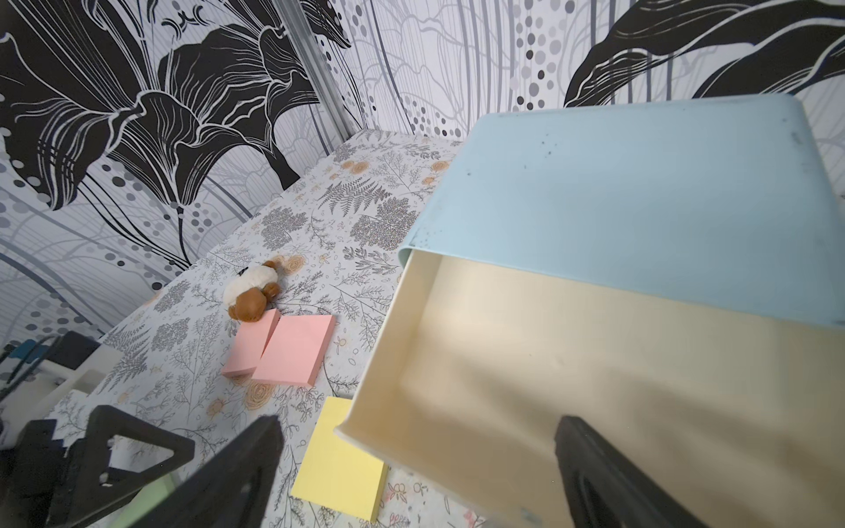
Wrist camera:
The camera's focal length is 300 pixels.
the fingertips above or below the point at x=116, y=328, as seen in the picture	Below.
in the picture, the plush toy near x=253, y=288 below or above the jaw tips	Above.
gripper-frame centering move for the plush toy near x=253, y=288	Left: 225 mm and down: 118 mm.
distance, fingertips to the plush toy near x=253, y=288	376 mm.
